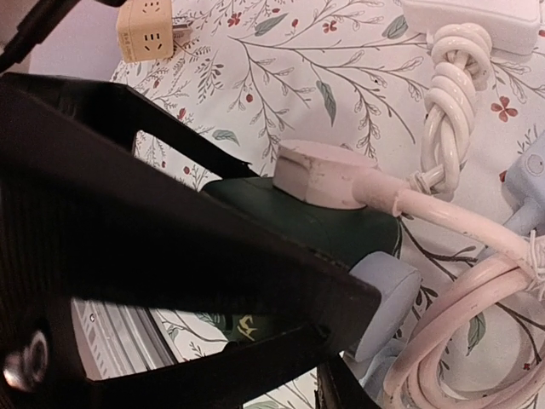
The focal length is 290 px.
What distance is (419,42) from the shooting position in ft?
0.464

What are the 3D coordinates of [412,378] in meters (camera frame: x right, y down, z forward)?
(0.049, 0.062, 0.082)

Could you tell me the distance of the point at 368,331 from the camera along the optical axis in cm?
7.7

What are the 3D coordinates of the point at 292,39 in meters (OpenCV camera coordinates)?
(0.014, -0.123, 0.195)

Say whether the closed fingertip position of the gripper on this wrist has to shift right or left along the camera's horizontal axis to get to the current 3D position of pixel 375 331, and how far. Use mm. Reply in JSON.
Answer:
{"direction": "right", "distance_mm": 29}

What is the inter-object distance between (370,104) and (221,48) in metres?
0.157

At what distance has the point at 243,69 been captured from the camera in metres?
0.216

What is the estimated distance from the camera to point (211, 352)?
187mm

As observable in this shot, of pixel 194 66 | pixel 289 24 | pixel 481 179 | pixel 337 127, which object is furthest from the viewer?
pixel 194 66

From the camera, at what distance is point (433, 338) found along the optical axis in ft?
0.242

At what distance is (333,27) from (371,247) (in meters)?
0.165

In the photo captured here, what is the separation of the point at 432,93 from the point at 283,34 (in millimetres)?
137

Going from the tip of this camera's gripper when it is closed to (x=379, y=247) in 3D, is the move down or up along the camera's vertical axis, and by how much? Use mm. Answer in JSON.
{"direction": "up", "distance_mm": 38}

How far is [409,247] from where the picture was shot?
132 mm

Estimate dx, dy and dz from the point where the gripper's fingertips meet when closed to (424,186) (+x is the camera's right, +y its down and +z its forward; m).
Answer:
(0.065, -0.060, 0.023)

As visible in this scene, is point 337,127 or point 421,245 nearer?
point 421,245

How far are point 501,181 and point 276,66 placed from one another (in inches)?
6.52

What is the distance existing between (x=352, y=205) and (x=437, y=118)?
0.215 feet

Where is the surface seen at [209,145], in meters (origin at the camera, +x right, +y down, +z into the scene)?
(-0.026, -0.024, 0.115)

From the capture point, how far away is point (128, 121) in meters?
0.102

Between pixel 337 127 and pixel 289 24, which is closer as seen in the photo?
pixel 337 127

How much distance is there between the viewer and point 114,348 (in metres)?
0.259

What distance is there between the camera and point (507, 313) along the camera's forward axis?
9.9 cm

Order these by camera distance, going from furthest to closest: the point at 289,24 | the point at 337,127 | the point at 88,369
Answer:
1. the point at 88,369
2. the point at 289,24
3. the point at 337,127

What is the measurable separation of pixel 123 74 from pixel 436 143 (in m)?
0.415

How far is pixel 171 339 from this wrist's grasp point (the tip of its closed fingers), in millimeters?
158

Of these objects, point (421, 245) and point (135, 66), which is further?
point (135, 66)
